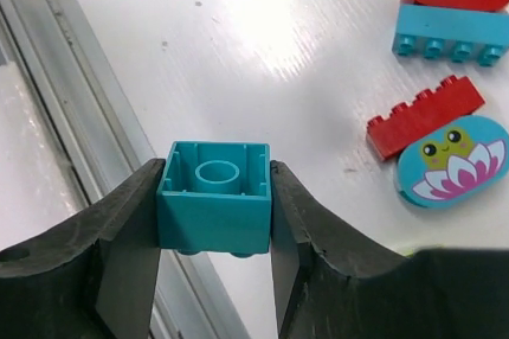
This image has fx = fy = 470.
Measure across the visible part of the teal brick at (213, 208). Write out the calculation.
Actual size ≈ 3.4 cm
Endpoints: (212, 252), (215, 143)
Apparent size = √((215 - 212)² + (252 - 143)²) = 109 px
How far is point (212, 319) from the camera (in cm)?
30.3
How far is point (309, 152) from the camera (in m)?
0.304
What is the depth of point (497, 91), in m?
0.283
